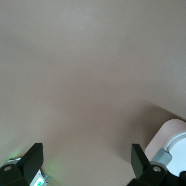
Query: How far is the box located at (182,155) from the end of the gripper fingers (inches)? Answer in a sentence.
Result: Distance is 13.3 inches.
